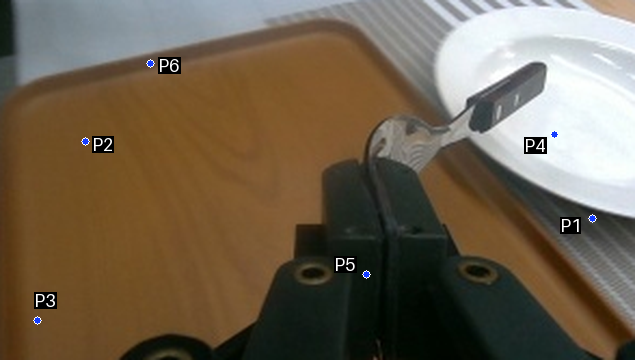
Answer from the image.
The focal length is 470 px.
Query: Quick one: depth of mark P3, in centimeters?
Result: 22.3 cm
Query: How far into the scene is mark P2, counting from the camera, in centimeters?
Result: 30.0 cm
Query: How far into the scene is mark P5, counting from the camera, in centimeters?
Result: 8.1 cm
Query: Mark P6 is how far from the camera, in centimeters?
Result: 34.6 cm
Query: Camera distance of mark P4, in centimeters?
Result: 30.8 cm
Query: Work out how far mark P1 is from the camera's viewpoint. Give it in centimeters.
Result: 27.4 cm
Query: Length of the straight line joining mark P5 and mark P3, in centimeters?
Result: 20.6 cm
